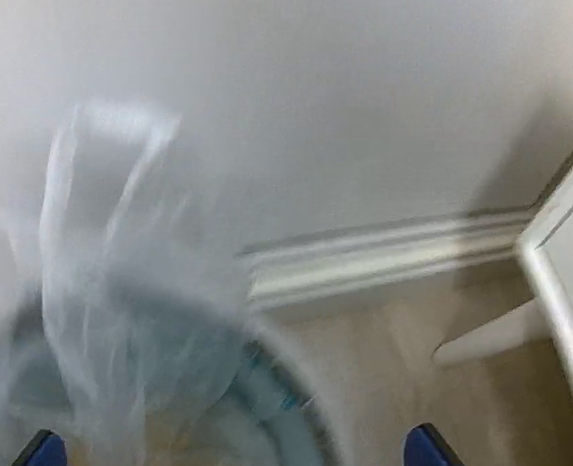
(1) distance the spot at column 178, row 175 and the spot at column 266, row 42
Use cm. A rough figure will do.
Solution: 14 centimeters
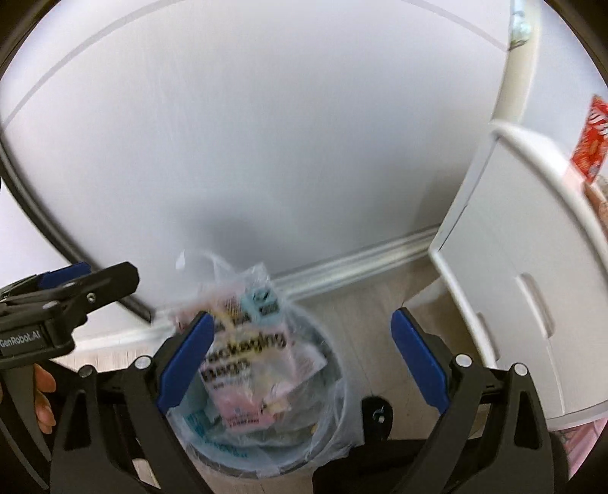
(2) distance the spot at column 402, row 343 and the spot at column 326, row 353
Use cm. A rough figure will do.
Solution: 19 centimeters
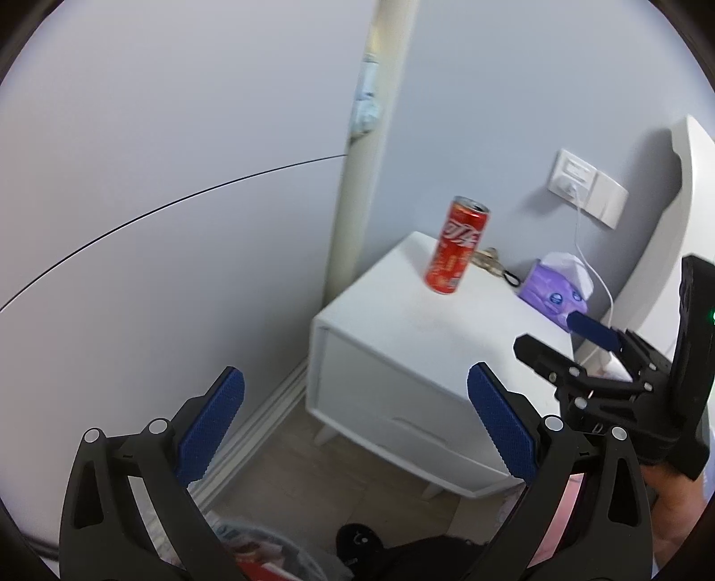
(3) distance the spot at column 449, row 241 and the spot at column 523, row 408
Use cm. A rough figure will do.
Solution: 32 centimeters
